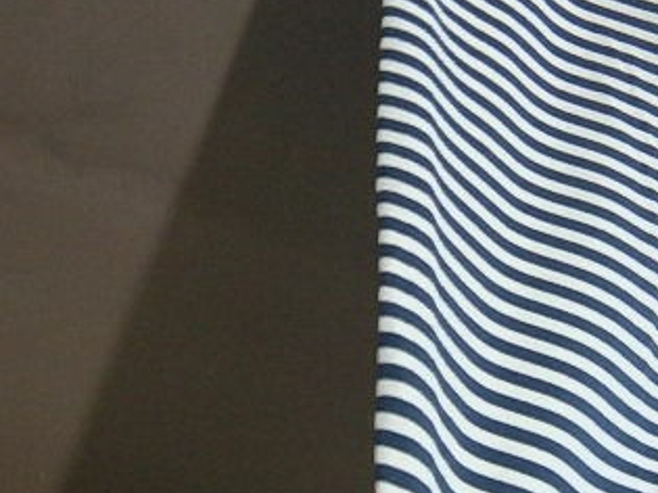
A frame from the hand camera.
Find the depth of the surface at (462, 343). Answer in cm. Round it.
24 cm
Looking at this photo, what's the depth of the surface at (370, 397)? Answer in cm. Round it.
29 cm
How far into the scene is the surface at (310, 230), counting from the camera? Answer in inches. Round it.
12 in
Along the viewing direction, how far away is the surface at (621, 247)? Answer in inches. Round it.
10 in
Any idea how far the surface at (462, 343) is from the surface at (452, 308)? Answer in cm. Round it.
1 cm
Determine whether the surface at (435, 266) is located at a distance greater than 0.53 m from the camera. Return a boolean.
false
